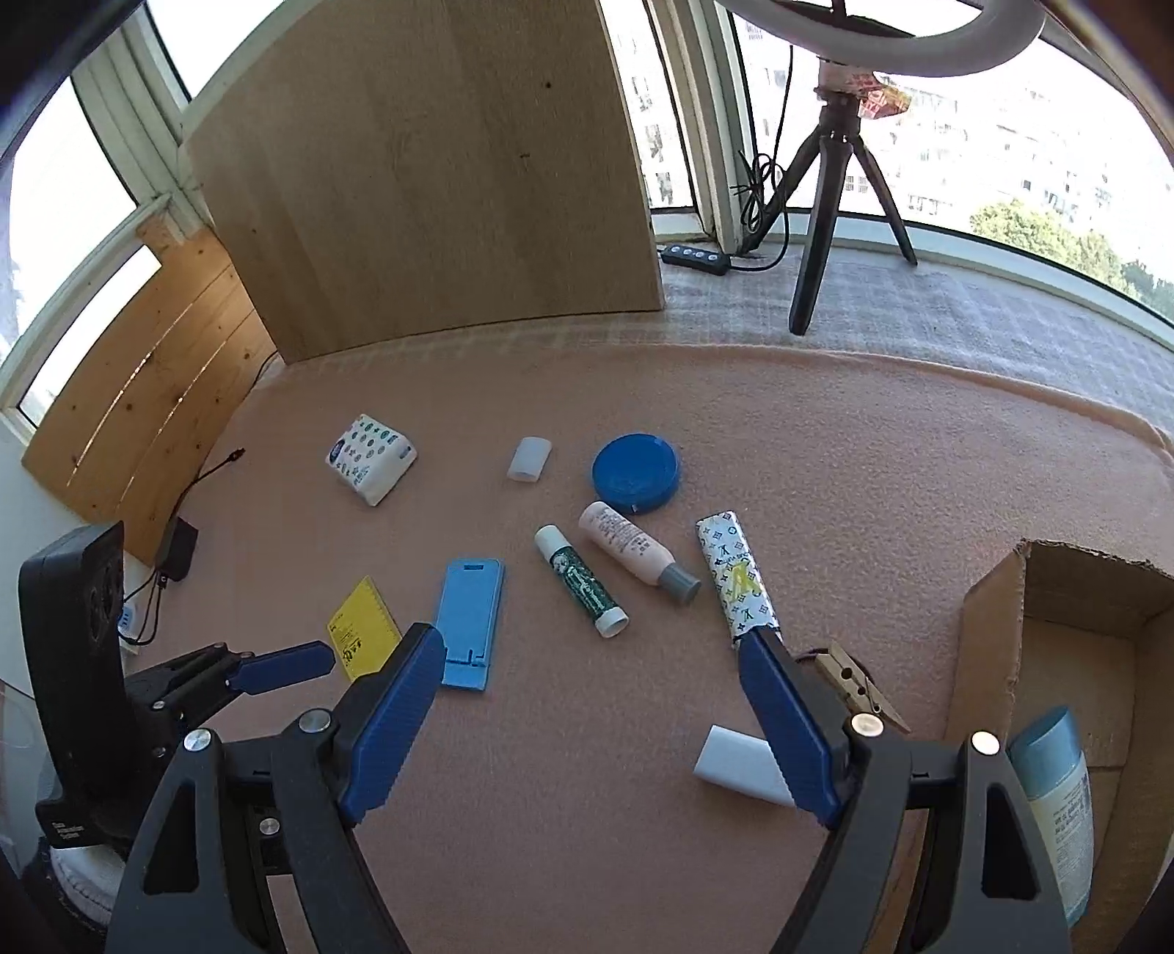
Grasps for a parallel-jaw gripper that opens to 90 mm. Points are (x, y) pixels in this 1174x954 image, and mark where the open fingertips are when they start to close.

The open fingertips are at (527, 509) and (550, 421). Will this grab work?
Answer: Yes

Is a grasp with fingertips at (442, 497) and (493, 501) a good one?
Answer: No

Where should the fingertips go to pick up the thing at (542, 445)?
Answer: [[505, 461], [562, 465]]

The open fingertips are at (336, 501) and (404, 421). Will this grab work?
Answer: Yes

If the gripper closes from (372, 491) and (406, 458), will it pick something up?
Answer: No

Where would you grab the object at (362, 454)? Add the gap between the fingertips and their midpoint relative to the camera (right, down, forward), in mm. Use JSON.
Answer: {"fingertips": [[345, 499], [404, 429]], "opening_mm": 75, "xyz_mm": [-173, -36, 336]}

